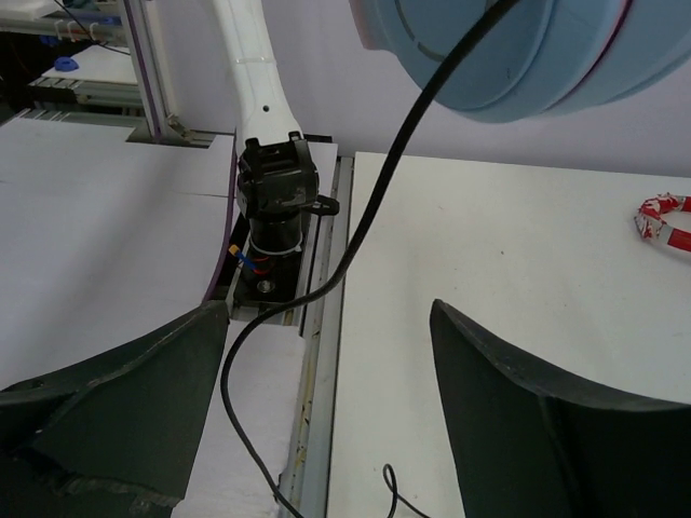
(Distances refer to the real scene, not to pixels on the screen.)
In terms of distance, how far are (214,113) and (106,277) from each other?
38.6 cm

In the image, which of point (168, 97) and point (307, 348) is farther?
point (168, 97)

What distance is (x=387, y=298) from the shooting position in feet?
1.624

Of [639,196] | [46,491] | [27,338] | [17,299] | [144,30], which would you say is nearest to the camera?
[46,491]

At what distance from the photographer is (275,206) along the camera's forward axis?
44.7cm

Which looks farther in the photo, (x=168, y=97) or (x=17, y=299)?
(x=168, y=97)

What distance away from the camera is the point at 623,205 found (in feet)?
2.198

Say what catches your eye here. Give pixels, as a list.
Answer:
- black cable [378,183]

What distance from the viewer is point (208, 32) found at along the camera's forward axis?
661 millimetres

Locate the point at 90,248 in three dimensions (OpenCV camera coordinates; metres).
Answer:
(-0.325, -0.021, 0.533)

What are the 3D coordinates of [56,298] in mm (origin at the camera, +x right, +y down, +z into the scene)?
(-325, 37, 470)

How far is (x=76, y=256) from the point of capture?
0.521 metres

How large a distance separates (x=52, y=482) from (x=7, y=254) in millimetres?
591

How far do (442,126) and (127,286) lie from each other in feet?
1.851

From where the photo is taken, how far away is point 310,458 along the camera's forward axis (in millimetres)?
358

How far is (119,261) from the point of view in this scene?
519 mm

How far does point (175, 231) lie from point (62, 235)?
0.144 metres

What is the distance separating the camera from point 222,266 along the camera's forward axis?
0.524 metres
